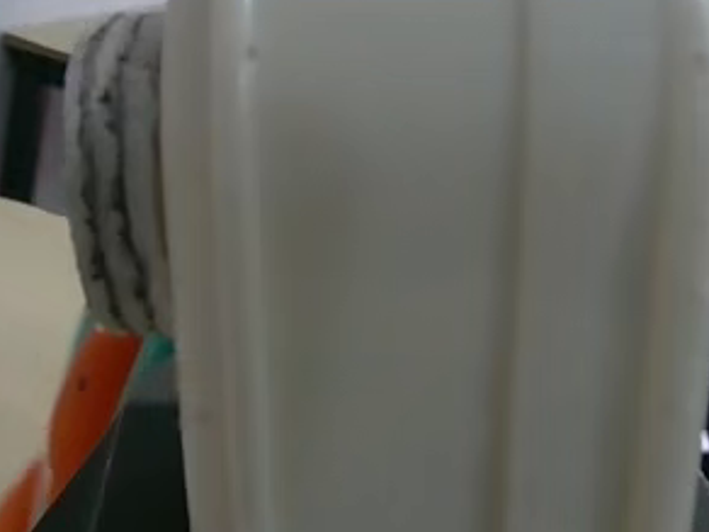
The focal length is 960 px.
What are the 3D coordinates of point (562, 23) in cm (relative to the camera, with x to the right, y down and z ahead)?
(1.2, -1.5, 5.9)

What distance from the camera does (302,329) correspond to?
0.191 ft

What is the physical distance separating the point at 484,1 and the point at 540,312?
0.063ft

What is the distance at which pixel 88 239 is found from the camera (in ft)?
0.229

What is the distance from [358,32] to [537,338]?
2.2 centimetres

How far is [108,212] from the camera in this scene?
6.9 cm

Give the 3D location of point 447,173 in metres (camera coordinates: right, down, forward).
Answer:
(0.006, -0.005, 0.058)

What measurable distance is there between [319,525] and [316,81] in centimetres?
2.7

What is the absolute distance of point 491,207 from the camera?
5.9 centimetres

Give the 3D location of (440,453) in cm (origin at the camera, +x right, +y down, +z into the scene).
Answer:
(0.5, 1.1, 5.9)

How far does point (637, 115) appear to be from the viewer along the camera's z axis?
5.9 centimetres

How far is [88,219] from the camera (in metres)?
0.070

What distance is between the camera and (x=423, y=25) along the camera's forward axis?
0.059 meters

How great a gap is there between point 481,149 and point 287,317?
0.050ft

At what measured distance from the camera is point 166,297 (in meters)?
0.067

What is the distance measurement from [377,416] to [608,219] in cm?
1.8

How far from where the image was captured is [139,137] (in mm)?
68
